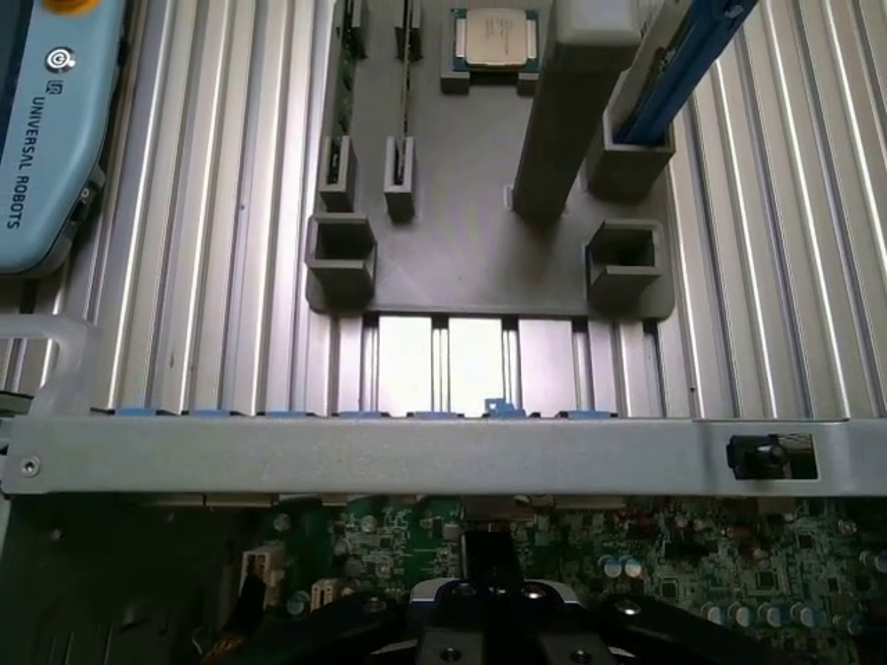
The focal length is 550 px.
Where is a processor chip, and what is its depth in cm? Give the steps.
Location: (496, 33)
Endpoints: (464, 38), (530, 38)
Apparent span = 530 - 464 = 66 px
Real span ≈ 4.1 cm
Depth = focal length · real span / apparent span = 550 · 4.1 / 66 = 34.2 cm
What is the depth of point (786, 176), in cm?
33.5
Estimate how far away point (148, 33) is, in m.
0.357
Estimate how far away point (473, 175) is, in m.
0.326
